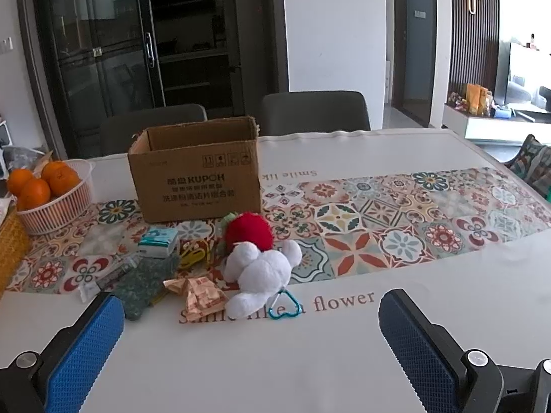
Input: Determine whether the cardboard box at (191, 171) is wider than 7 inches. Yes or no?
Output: Yes.
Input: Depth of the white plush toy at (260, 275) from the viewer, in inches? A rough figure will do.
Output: 16 inches or so.
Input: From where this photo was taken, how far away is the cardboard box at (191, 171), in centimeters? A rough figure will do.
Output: Somewhere near 54 centimeters.
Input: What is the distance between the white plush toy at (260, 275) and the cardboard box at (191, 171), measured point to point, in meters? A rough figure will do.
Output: I get 0.23 meters.
